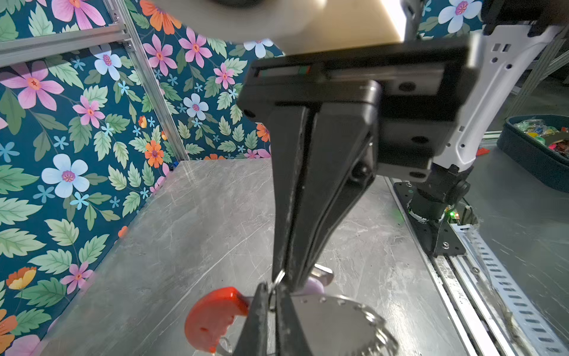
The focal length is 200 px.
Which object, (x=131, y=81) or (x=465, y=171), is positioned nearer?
(x=465, y=171)

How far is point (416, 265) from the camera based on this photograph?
0.389 meters

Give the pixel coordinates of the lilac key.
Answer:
(314, 285)

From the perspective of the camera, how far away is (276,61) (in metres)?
0.104

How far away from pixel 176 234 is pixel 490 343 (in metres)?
0.624

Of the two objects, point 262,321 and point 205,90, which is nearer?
point 262,321

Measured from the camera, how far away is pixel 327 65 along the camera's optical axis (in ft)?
0.292

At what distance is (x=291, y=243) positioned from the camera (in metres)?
0.089

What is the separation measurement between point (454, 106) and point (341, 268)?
0.384 metres

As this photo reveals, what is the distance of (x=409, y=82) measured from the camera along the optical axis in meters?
0.077

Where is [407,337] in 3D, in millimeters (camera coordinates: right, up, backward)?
(213, -231, -311)

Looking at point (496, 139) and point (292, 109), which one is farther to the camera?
point (496, 139)

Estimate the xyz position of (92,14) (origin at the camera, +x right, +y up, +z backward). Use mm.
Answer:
(-452, 390, -498)

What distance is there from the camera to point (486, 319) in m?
0.318

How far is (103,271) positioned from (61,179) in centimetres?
21.3

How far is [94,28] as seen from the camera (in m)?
0.497

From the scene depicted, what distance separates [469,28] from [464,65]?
69.4 cm

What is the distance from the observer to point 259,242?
0.468 m
